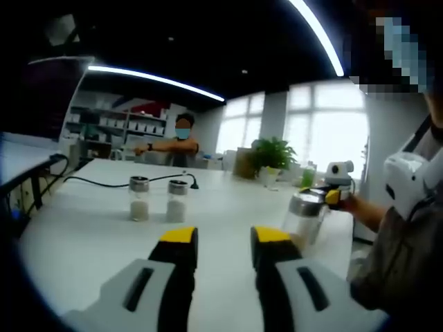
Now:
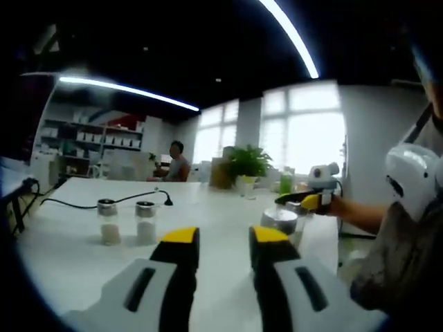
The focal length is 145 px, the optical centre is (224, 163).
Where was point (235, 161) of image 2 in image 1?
[261, 152]
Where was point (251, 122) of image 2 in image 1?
[276, 116]
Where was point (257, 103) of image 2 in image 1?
[282, 97]
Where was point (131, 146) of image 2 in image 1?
[155, 132]
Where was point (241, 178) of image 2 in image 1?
[264, 169]
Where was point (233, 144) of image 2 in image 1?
[257, 136]
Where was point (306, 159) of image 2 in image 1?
[329, 155]
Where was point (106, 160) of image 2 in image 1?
[129, 145]
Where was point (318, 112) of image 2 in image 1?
[342, 111]
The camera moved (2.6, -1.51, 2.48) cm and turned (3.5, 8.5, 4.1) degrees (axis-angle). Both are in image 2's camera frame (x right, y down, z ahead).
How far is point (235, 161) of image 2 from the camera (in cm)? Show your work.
Match in image 1: (261, 152)
Lens distortion: small
Without the rotation = (261, 152) rotated by (-3.5, -8.5, -4.1) degrees = (238, 159)
Disparity in x = 238 − 235 = 3 px, too small to triangulate
Estimated depth ≈ 112.8 cm
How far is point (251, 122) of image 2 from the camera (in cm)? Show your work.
Match in image 1: (276, 116)
Lens distortion: too large to triangulate
Estimated depth ≈ 311.0 cm
